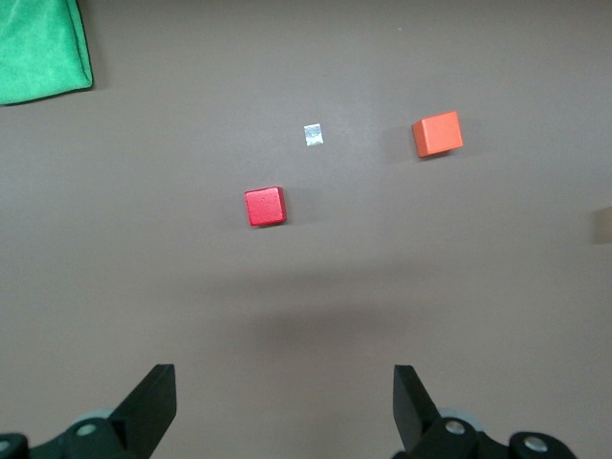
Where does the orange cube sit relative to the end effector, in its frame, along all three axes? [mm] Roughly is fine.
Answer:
right: 185 mm, up: 167 mm and forward: 355 mm
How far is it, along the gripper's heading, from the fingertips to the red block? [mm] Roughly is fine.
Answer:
about 366 mm
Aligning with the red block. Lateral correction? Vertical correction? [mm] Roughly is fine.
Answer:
left: 50 mm and up: 68 mm
